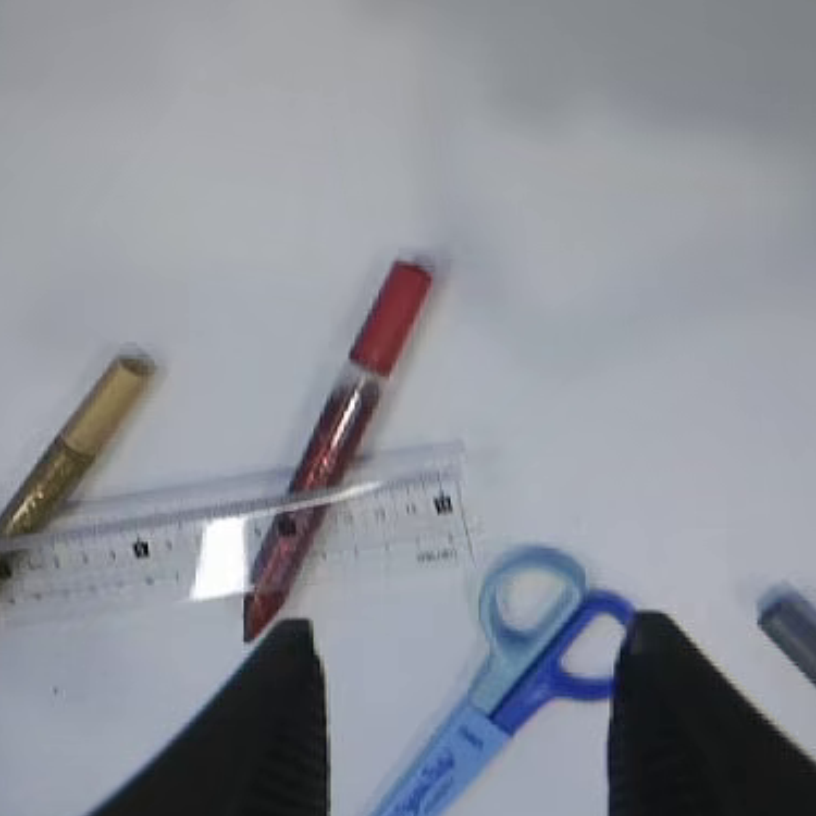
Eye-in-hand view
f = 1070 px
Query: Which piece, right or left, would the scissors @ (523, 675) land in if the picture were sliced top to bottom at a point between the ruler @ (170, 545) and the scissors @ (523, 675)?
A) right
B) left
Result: A)
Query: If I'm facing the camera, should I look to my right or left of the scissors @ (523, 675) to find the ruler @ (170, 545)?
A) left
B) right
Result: B)
